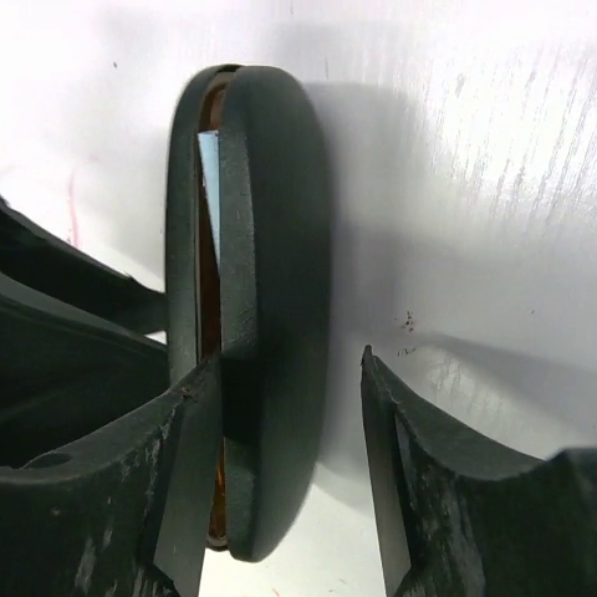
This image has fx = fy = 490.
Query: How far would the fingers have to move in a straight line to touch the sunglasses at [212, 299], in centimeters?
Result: 3.2 centimeters
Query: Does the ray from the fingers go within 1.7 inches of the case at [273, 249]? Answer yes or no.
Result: Yes
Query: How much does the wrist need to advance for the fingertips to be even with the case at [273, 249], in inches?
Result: 0.7 inches
